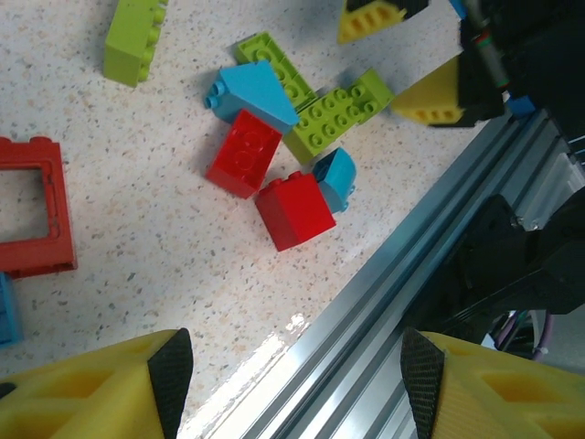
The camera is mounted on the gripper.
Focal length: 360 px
> With x increasing to the right across the image, is the x-coordinate of the green lego at (134, 27) less than that of the green brick at (370, 95)?
Yes.
> Starting at the green brick at (370, 95) in the picture, which direction, left or right, leads horizontally to the green lego at (134, 27)?
Left.
